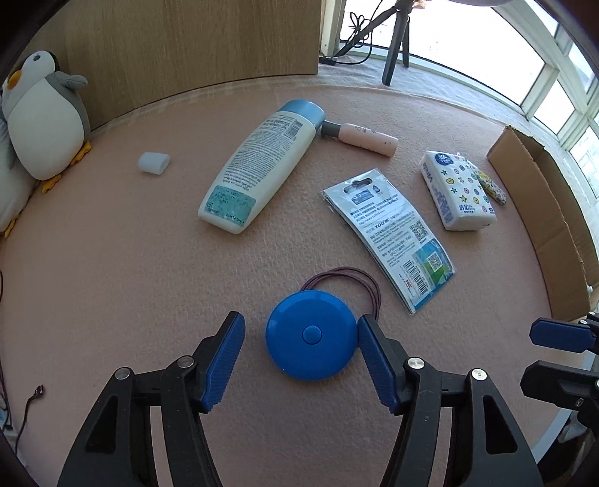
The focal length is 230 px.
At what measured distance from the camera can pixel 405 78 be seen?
0.315 metres

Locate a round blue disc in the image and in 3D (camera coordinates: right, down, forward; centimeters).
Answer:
(311, 335), at (0.5, 4.1, 11.4)

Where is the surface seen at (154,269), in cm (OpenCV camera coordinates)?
(-10.5, 0.9, 14.1)

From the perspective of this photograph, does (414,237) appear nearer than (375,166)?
Yes

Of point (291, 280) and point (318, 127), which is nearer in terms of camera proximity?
point (291, 280)

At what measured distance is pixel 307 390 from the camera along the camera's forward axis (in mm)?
119

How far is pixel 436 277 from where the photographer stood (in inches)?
5.79

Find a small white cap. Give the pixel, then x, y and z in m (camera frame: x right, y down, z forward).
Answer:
(154, 163), at (-0.135, -0.085, 0.168)

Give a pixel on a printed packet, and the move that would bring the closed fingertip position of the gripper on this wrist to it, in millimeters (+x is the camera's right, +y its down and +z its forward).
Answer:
(389, 240), offset (62, -46, 22)

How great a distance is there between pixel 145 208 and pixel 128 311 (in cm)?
8.6

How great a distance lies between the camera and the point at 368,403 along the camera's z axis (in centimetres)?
11.7

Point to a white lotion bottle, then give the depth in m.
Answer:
[258,169], 0.149 m

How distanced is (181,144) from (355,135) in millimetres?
170

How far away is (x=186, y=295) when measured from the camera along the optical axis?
136mm

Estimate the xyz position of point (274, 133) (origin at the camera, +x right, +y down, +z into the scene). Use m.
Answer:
(-0.020, -0.095, 0.161)

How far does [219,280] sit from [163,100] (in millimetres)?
302

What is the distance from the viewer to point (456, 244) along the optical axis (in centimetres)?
16.5

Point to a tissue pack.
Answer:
(459, 191)

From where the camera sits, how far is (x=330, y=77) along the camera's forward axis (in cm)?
27.2

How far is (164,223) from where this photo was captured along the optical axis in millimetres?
155

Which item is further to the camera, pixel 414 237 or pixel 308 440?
pixel 414 237

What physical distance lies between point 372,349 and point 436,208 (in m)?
0.148

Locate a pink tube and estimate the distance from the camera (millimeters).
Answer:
(367, 137), 185 millimeters
